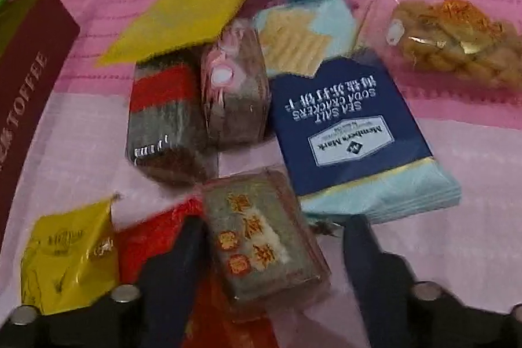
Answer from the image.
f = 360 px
Q1. Give a pixel on the fried twist bag, and its distance along the optical axis in centimetres.
A1. <462, 47>, 13.1 centimeters

Q2. Find a small grey-green cake packet. Give the pixel, then the depth in centimetres.
A2. <265, 238>, 10.6 centimeters

Q3. I want to know how far the blue cracker packet at <352, 134> is from the camera.
A3. 13.0 centimeters

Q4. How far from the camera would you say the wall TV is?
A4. I can't tell, because I don't see any wall TV.

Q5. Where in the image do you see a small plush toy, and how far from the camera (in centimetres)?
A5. I'd need a view that shows the small plush toy, and this one doesn't.

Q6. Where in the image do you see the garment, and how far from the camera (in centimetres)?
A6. I can't find the garment in this picture.

